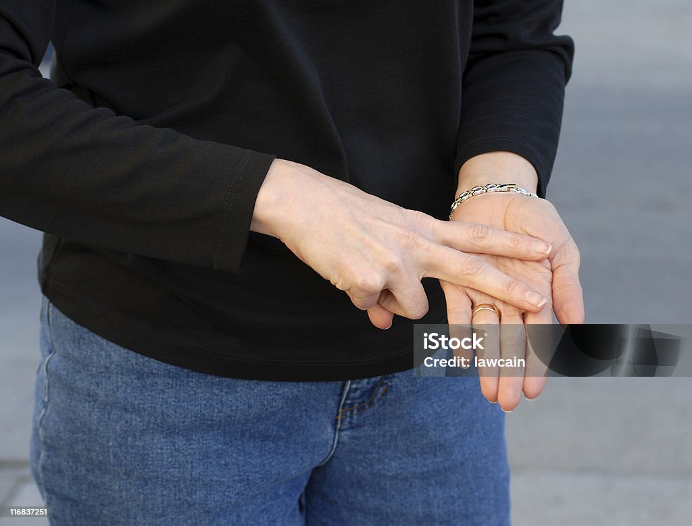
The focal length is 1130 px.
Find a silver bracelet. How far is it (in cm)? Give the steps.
Pixel: (488, 191)
Opposite edges: (454, 200), (532, 192)
Apparent size = √((532 - 454)² + (200 - 192)²) = 78 px
True size ≈ 5.8 cm
Depth = focal length × true size / apparent size = 1130 × 5.8 / 78 = 84.0 cm
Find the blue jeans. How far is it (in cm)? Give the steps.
Pixel: (256, 444)
Opposite edges: (34, 424), (505, 465)
Apparent size = √((505 - 34)² + (465 - 424)²) = 473 px
True size ≈ 34.7 cm
Depth = focal length × true size / apparent size = 1130 × 34.7 / 473 = 82.9 cm
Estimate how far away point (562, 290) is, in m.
0.773
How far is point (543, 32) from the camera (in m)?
0.936
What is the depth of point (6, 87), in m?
0.713
